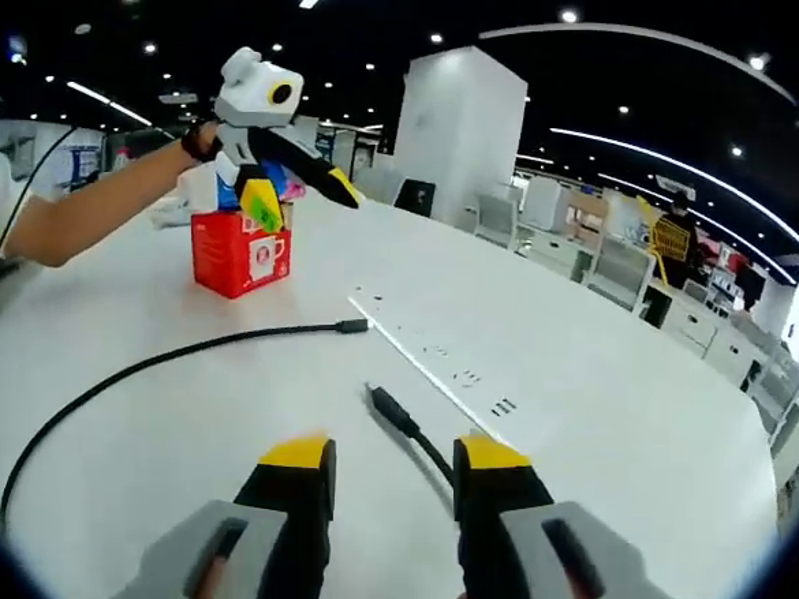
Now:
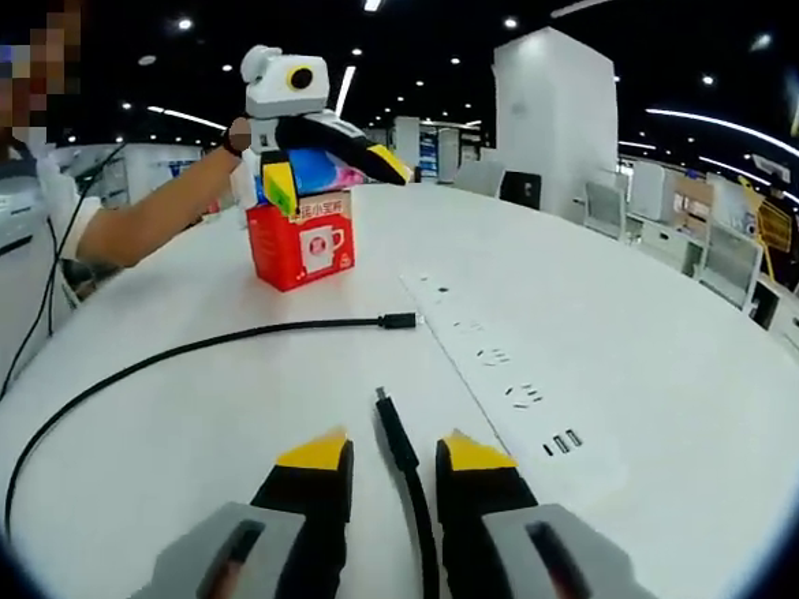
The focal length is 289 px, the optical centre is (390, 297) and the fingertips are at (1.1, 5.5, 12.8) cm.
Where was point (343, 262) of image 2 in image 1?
[281, 271]
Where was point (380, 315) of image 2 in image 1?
[337, 322]
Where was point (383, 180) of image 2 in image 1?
[337, 201]
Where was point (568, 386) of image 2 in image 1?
[505, 376]
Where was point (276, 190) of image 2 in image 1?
[260, 205]
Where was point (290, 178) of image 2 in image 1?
[273, 194]
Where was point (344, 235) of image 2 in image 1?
[284, 245]
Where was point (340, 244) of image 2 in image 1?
[280, 254]
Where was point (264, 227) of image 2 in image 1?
[214, 234]
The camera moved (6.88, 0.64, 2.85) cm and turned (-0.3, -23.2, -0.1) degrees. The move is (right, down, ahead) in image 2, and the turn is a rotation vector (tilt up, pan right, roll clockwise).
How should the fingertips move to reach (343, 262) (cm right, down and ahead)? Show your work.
In image 1: (281, 271)
Lens distortion: too large to triangulate
Depth ≈ 36.0 cm
Right of the camera = (x - centre x) × depth / focal length = (343 - 390) × 36.0 / 289 = -5.9 cm
Down from the camera = (y - centre y) × depth / focal length = (262 - 297) × 36.0 / 289 = -4.4 cm
Offset = (right, down, depth) - fingertips = (-5.9, -4.4, 36.0) - (1.1, 5.5, 12.8) = (-7.0, -9.9, 23.2) cm
Would the fingertips close on that exact spot? no
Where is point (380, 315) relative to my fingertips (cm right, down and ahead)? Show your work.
In image 1: (337, 322)
Lens distortion: small
With the camera's turn undone = (337, 322) rotated by (0.3, 23.2, 0.1) degrees = (456, 321)
Shift in x = 456 - 380 = 76 px
Pixels from centre = 456 - 390 = 66 px
Depth = (focal length × move right - pixels from centre × move ahead) / shift = (289 × 6.88 - 66 × 2.85) / 76 = (1988.32 - 188.1) / 76 = 1800.22 / 76 = 23.7 cm
Right of the camera = (x - centre x) × depth / focal length = (380 - 390) × 23.7 / 289 = -0.8 cm
Down from the camera = (y - centre y) × depth / focal length = (315 - 297) × 23.7 / 289 = 1.5 cm
Offset = (right, down, depth) - fingertips = (-0.8, 1.5, 23.7) - (1.1, 5.5, 12.8) = (-1.9, -4.0, 10.9) cm
Would the fingertips close on that exact spot? no
